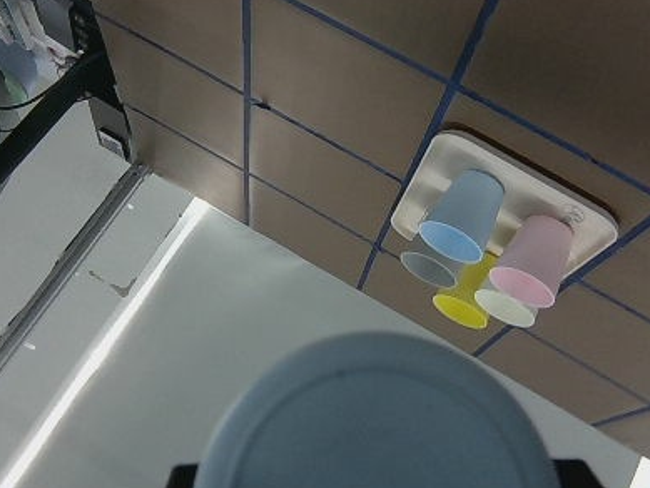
Prompt: Point (86, 425) vs point (19, 25): how much deeper into the scene is the first?
Response: 1.03 metres.

Prompt: distance from point (605, 159) to point (144, 147)?
Response: 0.88 metres.

Prompt: How much larger is the depth of point (144, 147) than that of point (500, 89)?
Response: 0.65 metres.

Prompt: Where along the depth axis is point (266, 214), counting from the camera?
Response: 1.35 metres.

Prompt: distance from camera to point (131, 24)?
Response: 1.01 metres.

Prompt: From point (131, 24), how far is point (500, 89)?
Response: 0.52 metres.

